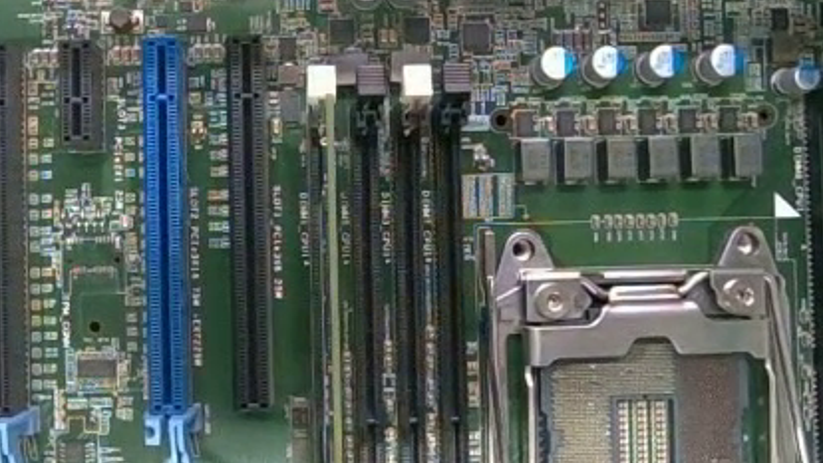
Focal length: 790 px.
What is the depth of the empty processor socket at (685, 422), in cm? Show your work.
Real size ~ 6.9 cm
Edge pixels: (522, 424), (800, 421)
Size in the image = sqrt((800 - 522)**2 + (424 - 421)**2) = 278 px
Depth = focal length * real size / size in the image = 790 * 6.9 / 278 = 19.6 cm
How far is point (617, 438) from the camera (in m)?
0.191
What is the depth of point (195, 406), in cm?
19.3
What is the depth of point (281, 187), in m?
0.196
